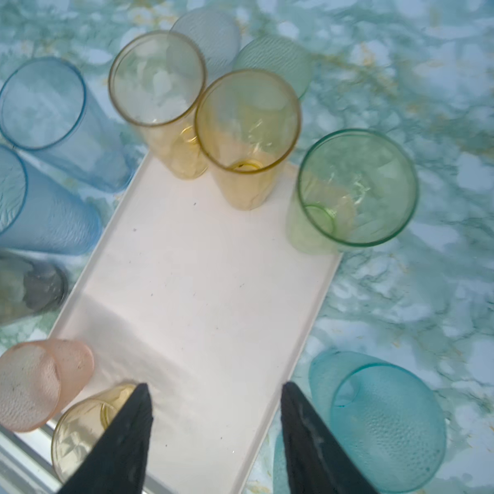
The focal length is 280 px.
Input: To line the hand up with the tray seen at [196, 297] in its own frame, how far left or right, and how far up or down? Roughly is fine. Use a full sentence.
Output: Aligning the claw with the tray seen at [196, 297] in gripper coordinates takes 1 centimeter left and 12 centimeters down.
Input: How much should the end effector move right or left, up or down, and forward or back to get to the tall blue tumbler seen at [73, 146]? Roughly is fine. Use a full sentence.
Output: My fingers reach the tall blue tumbler seen at [73, 146] once I move 12 centimeters left, 5 centimeters up and 19 centimeters forward.
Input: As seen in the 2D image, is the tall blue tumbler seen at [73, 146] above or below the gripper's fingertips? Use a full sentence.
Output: In the 2D image, the tall blue tumbler seen at [73, 146] is above the gripper's fingertips.
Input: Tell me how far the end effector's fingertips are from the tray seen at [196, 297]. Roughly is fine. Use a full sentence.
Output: The gap between the jaw tips and the tray seen at [196, 297] is about 24 centimeters.
